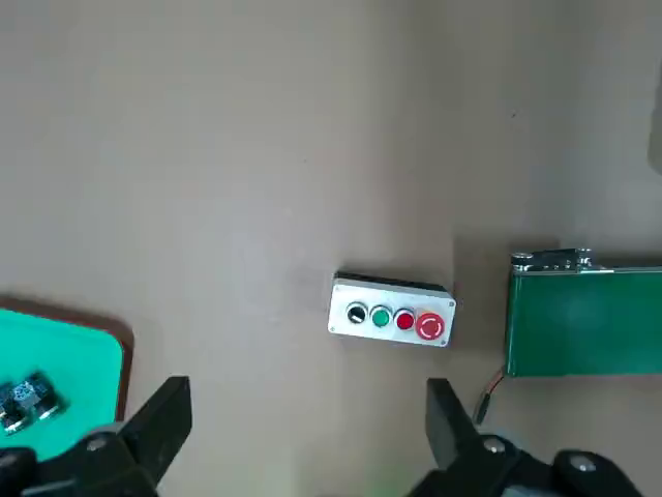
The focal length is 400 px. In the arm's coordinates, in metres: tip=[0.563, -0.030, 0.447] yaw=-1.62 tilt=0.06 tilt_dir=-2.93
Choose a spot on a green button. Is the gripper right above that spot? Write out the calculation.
Green button: pixel (380, 316)
Where the gripper would land: (327, 232)
Offset right in the picture ≈ 0.071 m
Offset up in the picture ≈ -0.106 m
Picture right, in the arm's axes = (cos(yaw), sin(yaw)) = (cos(-1.62), sin(-1.62)) = (-0.049, -0.999)
Picture up, in the arm's axes = (-sin(yaw), cos(yaw)) = (0.999, -0.049)
Move = offset right × picture right + offset up × picture up = 0.071 × (-0.049, -0.999) + (-0.106) × (0.999, -0.049) = (-0.109, -0.066) m
New position = tip + move = (0.563, -0.030) + (-0.109, -0.066) = (0.454, -0.096) m
Distance to move = √((-0.109)² + (-0.066)²) = 0.127 m
Lined up (within 0.02 m)? 0.127 ≥ 0.02, so no
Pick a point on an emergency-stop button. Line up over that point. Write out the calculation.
Emergency-stop button: pixel (428, 323)
Where the gripper would land: (327, 232)
Offset right in the picture ≈ 0.136 m
Offset up in the picture ≈ -0.113 m
Picture right, in the arm's axes = (cos(yaw), sin(yaw)) = (cos(-1.62), sin(-1.62)) = (-0.049, -0.999)
Picture up, in the arm's axes = (-sin(yaw), cos(yaw)) = (0.999, -0.049)
Move = offset right × picture right + offset up × picture up = 0.136 × (-0.049, -0.999) + (-0.113) × (0.999, -0.049) = (-0.120, -0.130) m
New position = tip + move = (0.563, -0.030) + (-0.120, -0.130) = (0.443, -0.160) m
Distance to move = √((-0.120)² + (-0.130)²) = 0.177 m
Already lined up (within 0.02 m)? 0.177 ≥ 0.02, so no
